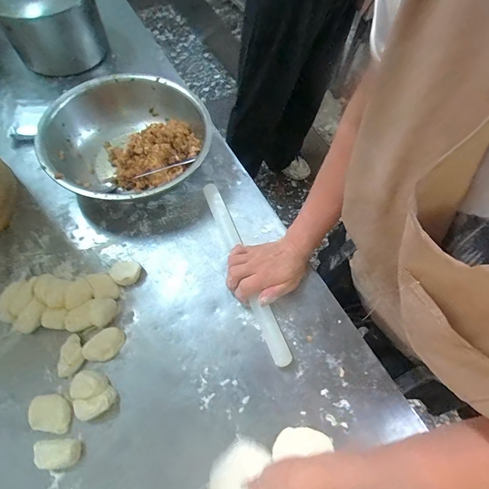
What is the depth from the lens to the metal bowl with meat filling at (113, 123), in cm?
55.8
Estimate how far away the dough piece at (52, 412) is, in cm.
39.8
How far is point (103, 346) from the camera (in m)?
0.43
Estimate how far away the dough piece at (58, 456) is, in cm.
37.6
